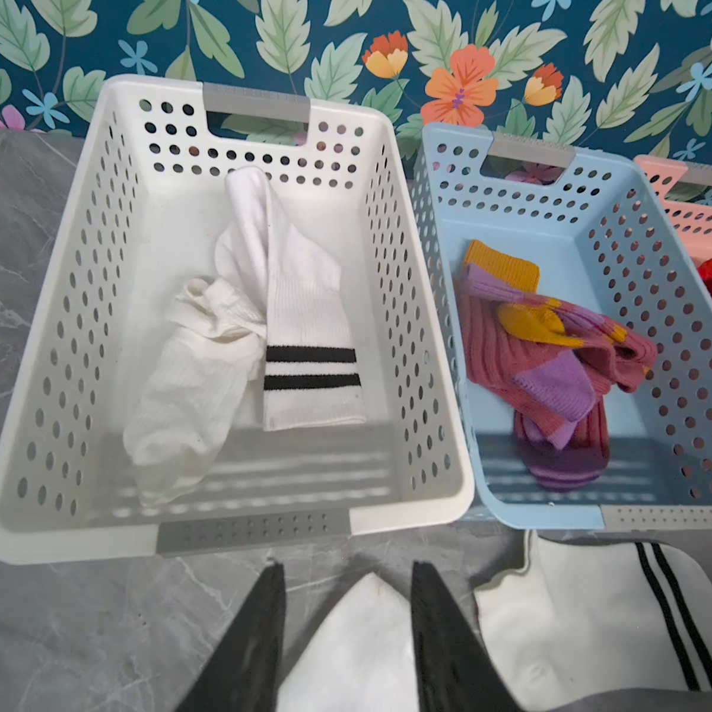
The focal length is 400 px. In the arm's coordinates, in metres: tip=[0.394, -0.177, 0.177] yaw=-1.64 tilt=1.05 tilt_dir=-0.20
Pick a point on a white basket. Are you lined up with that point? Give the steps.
White basket: at (293, 485)
Going straight down, the gripper lands at: (296, 610)
Error right in the image: about -0.007 m
Error up in the image: about 0.065 m
Image right, in the arm's axes = (cos(yaw), sin(yaw)) = (cos(-1.64), sin(-1.64)) = (-0.069, -0.998)
Image up, in the arm's axes = (-sin(yaw), cos(yaw)) = (0.998, -0.069)
Move = error right * image right + error up * image up = -0.007 * (-0.069, -0.998) + 0.065 * (0.998, -0.069) = (0.065, 0.003) m
New position = tip + move = (0.394, -0.177) + (0.065, 0.003) = (0.459, -0.174) m
Distance to move = sqrt(0.065^2 + 0.003^2) = 0.065 m
Lined up (within 0.02 m)? 0.065 >= 0.02, so no
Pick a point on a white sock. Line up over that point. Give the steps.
White sock: at (281, 268)
Going straight down, the gripper lands at: (296, 610)
Error right in the image: about -0.030 m
Error up in the image: about 0.182 m
Image right, in the arm's axes = (cos(yaw), sin(yaw)) = (cos(-1.64), sin(-1.64)) = (-0.069, -0.998)
Image up, in the arm's axes = (-sin(yaw), cos(yaw)) = (0.998, -0.069)
Move = error right * image right + error up * image up = -0.030 * (-0.069, -0.998) + 0.182 * (0.998, -0.069) = (0.184, 0.017) m
New position = tip + move = (0.394, -0.177) + (0.184, 0.017) = (0.578, -0.160) m
Distance to move = sqrt(0.184^2 + 0.017^2) = 0.185 m
Already lined up (within 0.02 m)? 0.185 >= 0.02, so no
